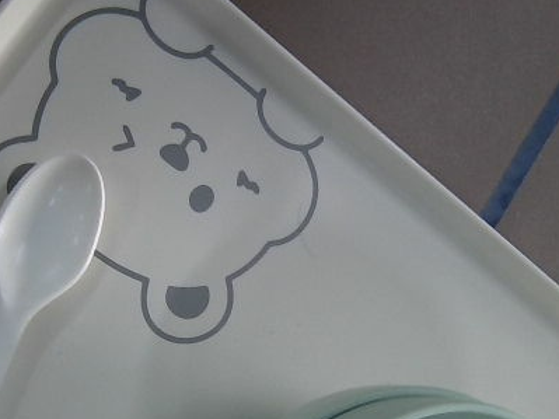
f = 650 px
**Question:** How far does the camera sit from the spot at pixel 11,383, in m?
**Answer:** about 0.215 m

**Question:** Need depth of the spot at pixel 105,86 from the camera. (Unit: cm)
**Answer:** about 23.3 cm

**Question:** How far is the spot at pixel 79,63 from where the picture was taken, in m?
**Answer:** about 0.230 m

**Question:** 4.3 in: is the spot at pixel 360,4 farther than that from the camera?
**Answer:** yep

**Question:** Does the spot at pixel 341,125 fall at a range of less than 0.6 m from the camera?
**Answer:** yep

